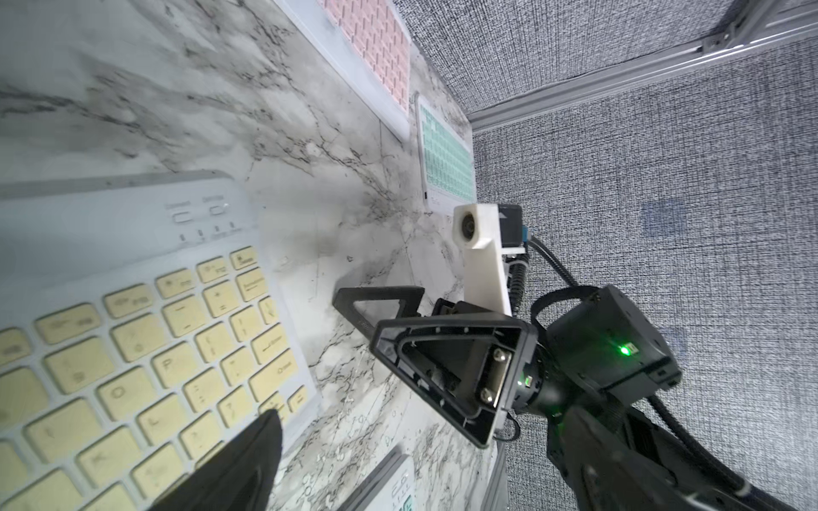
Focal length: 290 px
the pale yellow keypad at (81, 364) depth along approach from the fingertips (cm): 1.4
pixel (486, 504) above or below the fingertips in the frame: below
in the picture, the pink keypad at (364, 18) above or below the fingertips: above
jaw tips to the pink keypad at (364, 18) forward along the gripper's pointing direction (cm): 29.2
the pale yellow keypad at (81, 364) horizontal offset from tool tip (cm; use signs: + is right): -12.2
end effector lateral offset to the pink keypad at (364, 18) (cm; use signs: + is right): -5.3
